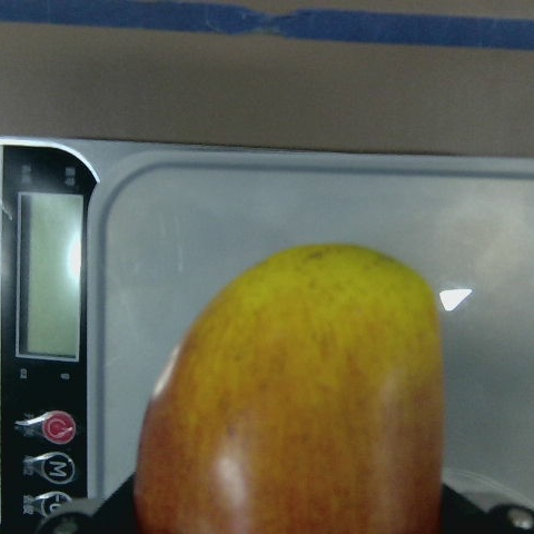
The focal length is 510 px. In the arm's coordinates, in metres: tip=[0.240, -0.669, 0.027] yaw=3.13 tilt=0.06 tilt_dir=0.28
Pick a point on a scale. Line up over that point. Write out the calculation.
Scale: at (493, 224)
Spot straight below the gripper: (267, 402)
Offset right in the picture ≈ 0.075 m
Offset up in the picture ≈ 0.070 m
Picture right, in the arm's axes = (cos(yaw), sin(yaw)) = (cos(3.13), sin(3.13)) = (-1.000, 0.012)
Picture up, in the arm's axes = (-sin(yaw), cos(yaw)) = (-0.012, -1.000)
Move = offset right × picture right + offset up × picture up = 0.075 × (-1.000, 0.012) + 0.070 × (-0.012, -1.000) = (-0.076, -0.069) m
Target = tip + move = (0.240, -0.669) + (-0.076, -0.069) = (0.164, -0.738) m
Distance to move = √((-0.076)² + (-0.069)²) = 0.103 m
Lined up to begin with (within 0.02 m)? 0.103 ≥ 0.02, so no
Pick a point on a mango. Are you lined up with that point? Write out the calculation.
Mango: at (298, 402)
Spot straight below the gripper: (267, 402)
Offset right in the picture ≈ 0.007 m
Offset up in the picture ≈ 0.030 m
Picture right, in the arm's axes = (cos(yaw), sin(yaw)) = (cos(3.13), sin(3.13)) = (-1.000, 0.012)
Picture up, in the arm's axes = (-sin(yaw), cos(yaw)) = (-0.012, -1.000)
Move = offset right × picture right + offset up × picture up = 0.007 × (-1.000, 0.012) + 0.030 × (-0.012, -1.000) = (-0.007, -0.030) m
Target = tip + move = (0.240, -0.669) + (-0.007, -0.030) = (0.233, -0.699) m
Distance to move = √((-0.007)² + (-0.030)²) = 0.031 m
Lined up (within 0.02 m)? 0.031 ≥ 0.02, so no
